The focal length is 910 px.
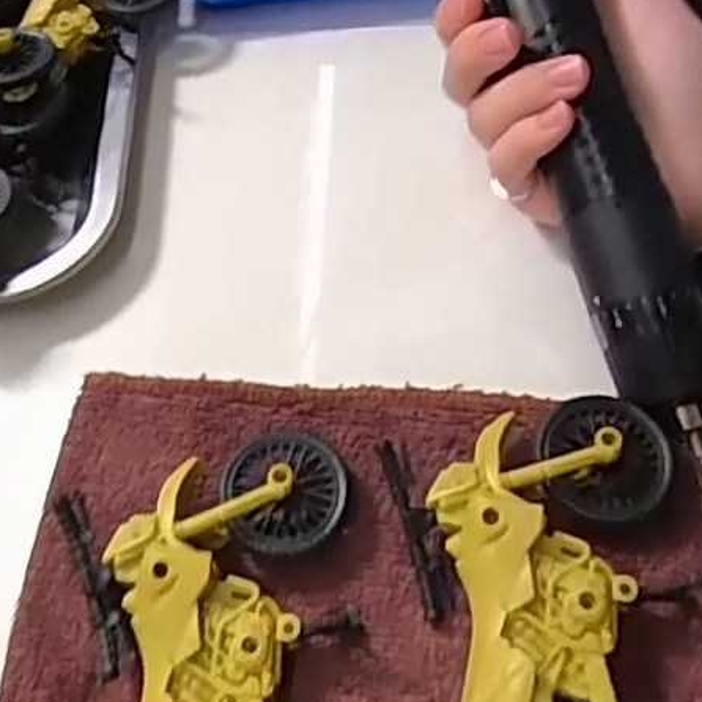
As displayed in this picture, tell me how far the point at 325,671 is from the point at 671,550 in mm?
100

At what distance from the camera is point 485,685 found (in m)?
0.241

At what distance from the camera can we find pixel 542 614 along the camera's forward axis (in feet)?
0.809

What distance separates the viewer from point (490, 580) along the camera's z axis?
251 millimetres

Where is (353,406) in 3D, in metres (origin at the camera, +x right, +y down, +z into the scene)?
(0.000, 0.017, 0.297)

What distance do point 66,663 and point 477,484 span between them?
0.122 m

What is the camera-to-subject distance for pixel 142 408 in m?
0.292

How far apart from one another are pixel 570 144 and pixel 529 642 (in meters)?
0.149

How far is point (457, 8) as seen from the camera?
298 mm

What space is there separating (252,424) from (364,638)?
2.83 inches

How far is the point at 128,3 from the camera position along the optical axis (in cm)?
39.4

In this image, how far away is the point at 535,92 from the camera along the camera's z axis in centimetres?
28.6

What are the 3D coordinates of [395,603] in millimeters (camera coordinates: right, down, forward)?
(12, 68, 267)

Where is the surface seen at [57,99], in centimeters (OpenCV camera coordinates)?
(-12.0, -10.3, 35.4)

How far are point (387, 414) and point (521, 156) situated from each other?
95 mm

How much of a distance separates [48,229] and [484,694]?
235mm

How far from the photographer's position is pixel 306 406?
0.975 ft

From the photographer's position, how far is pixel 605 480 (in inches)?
10.67
